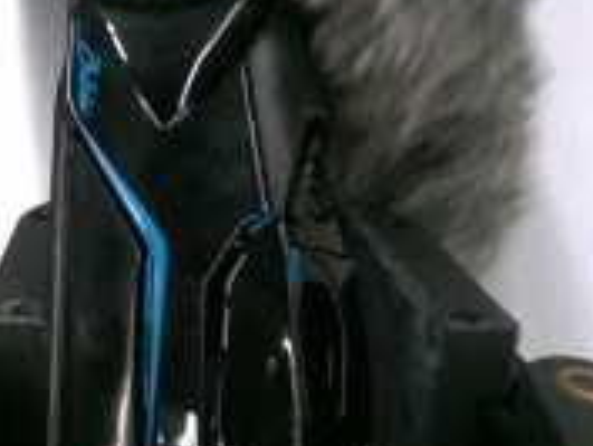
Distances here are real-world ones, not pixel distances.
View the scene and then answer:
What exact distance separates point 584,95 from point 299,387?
4.19 inches

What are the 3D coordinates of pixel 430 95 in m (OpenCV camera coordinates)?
(0.015, -0.015, 0.090)

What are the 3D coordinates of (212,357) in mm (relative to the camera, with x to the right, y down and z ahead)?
(-8, 13, 72)

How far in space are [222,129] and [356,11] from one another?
0.02 m

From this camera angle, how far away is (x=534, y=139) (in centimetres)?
15.1

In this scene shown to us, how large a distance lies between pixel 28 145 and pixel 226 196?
7.4 centimetres

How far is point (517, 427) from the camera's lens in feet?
0.23

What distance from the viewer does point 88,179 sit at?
75mm

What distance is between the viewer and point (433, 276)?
0.08m

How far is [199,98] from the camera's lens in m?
0.08

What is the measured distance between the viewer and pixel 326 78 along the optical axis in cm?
8.2

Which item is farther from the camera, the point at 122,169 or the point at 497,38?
the point at 497,38

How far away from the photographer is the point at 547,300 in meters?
0.14

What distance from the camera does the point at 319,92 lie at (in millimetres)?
84

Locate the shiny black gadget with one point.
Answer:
(169, 216)

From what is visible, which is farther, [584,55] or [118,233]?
[584,55]

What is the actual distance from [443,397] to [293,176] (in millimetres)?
27

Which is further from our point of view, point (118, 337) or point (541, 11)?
point (541, 11)
